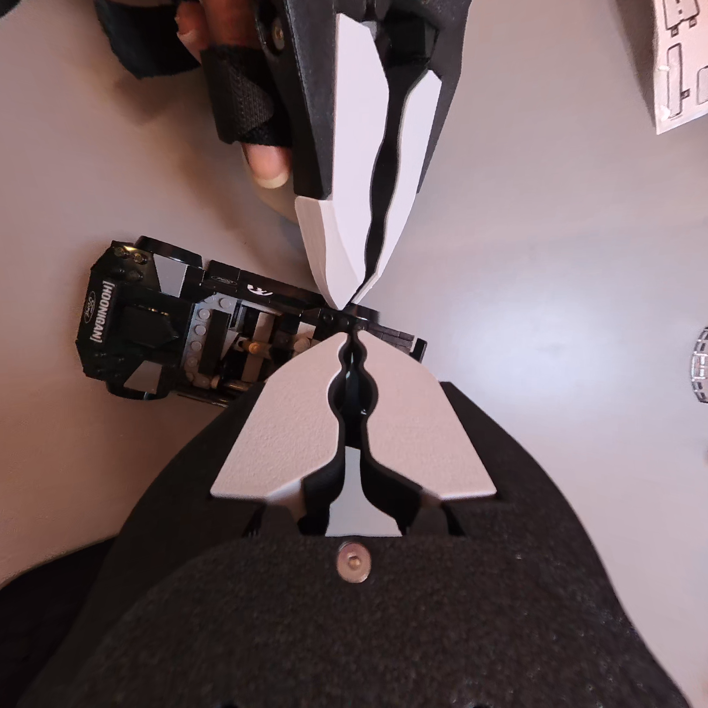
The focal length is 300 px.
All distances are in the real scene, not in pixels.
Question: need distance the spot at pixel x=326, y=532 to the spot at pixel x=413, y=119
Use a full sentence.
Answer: The actual distance between the spot at pixel x=326, y=532 and the spot at pixel x=413, y=119 is close to 21.8 cm.

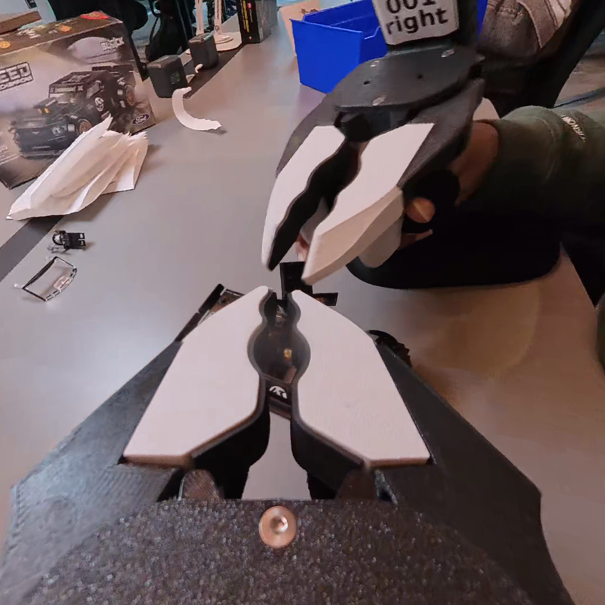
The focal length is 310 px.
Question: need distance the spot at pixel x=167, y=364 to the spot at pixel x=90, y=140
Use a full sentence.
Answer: The actual distance between the spot at pixel x=167, y=364 and the spot at pixel x=90, y=140 is close to 44.0 cm.

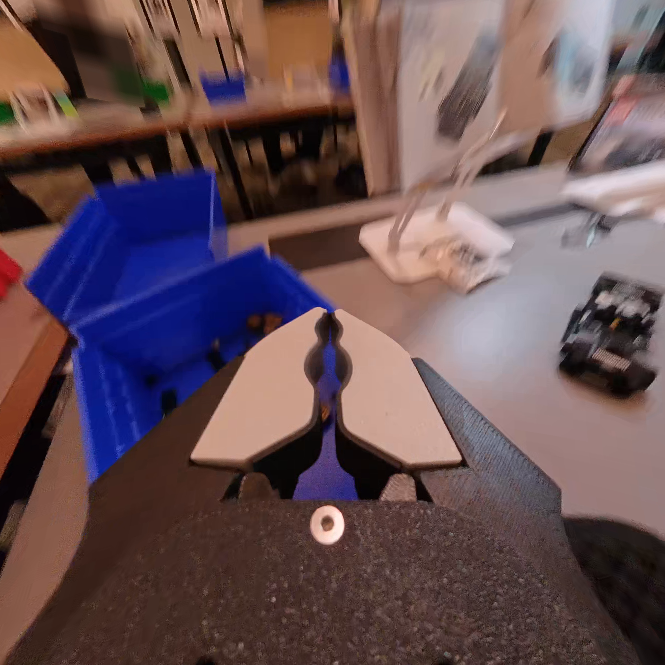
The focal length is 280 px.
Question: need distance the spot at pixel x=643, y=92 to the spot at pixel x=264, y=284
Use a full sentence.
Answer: The actual distance between the spot at pixel x=643, y=92 and the spot at pixel x=264, y=284 is close to 73.7 cm.

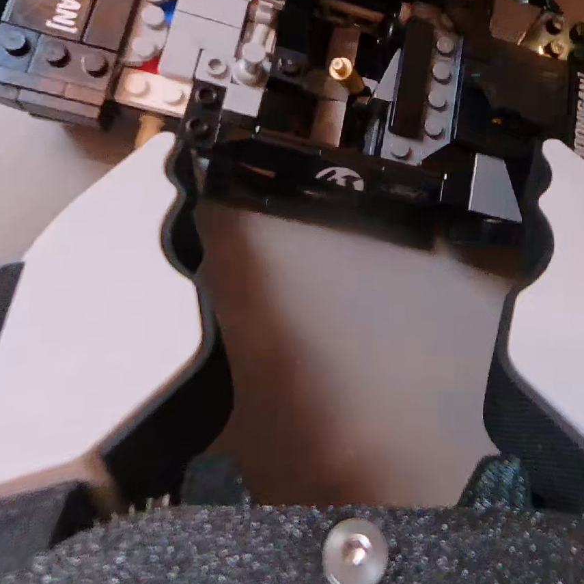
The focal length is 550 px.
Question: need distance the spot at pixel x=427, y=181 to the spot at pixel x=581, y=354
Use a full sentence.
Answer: The actual distance between the spot at pixel x=427, y=181 and the spot at pixel x=581, y=354 is close to 7.3 cm.

